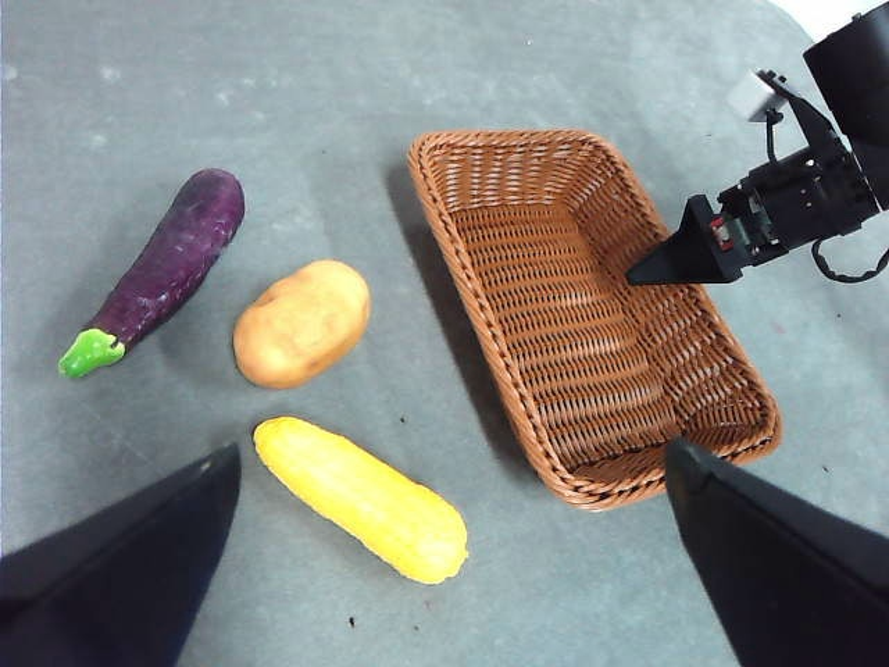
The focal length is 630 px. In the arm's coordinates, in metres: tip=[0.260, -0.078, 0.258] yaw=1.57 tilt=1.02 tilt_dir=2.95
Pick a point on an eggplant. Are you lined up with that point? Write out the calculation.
Eggplant: pixel (202, 221)
Spot straight below the gripper: (315, 662)
Offset right in the picture: about -0.108 m
Offset up in the picture: about 0.239 m
Picture right, in the arm's axes = (cos(yaw), sin(yaw)) = (cos(1.57), sin(1.57)) = (0.001, 1.000)
Picture up, in the arm's axes = (-sin(yaw), cos(yaw)) = (-1.000, 0.001)
Move = offset right * picture right + offset up * picture up = -0.108 * (0.001, 1.000) + 0.239 * (-1.000, 0.001) = (-0.239, -0.108) m
Target = tip + move = (0.260, -0.078) + (-0.239, -0.108) = (0.021, -0.186) m
Distance to move = sqrt((-0.239)^2 + (-0.108)^2) = 0.262 m
Lined up (within 0.02 m)? 0.262 >= 0.02, so no
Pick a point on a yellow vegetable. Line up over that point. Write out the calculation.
Yellow vegetable: pixel (403, 520)
Spot straight below the gripper: (315, 662)
Offset right in the picture: about 0.033 m
Offset up in the picture: about 0.061 m
Picture right, in the arm's axes = (cos(yaw), sin(yaw)) = (cos(1.57), sin(1.57)) = (0.001, 1.000)
Picture up, in the arm's axes = (-sin(yaw), cos(yaw)) = (-1.000, 0.001)
Move = offset right * picture right + offset up * picture up = 0.033 * (0.001, 1.000) + 0.061 * (-1.000, 0.001) = (-0.061, 0.033) m
Target = tip + move = (0.260, -0.078) + (-0.061, 0.033) = (0.199, -0.045) m
Distance to move = sqrt((-0.061)^2 + 0.033^2) = 0.069 m
Already lined up (within 0.02 m)? 0.069 >= 0.02, so no
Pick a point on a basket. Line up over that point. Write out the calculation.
Basket: pixel (609, 368)
Spot straight below the gripper: (315, 662)
Offset right in the picture: about 0.192 m
Offset up in the picture: about 0.205 m
Picture right, in the arm's axes = (cos(yaw), sin(yaw)) = (cos(1.57), sin(1.57)) = (0.001, 1.000)
Picture up, in the arm's axes = (-sin(yaw), cos(yaw)) = (-1.000, 0.001)
Move = offset right * picture right + offset up * picture up = 0.192 * (0.001, 1.000) + 0.205 * (-1.000, 0.001) = (-0.205, 0.192) m
Target = tip + move = (0.260, -0.078) + (-0.205, 0.192) = (0.055, 0.114) m
Distance to move = sqrt((-0.205)^2 + 0.192^2) = 0.281 m
Already lined up (within 0.02 m)? 0.281 >= 0.02, so no
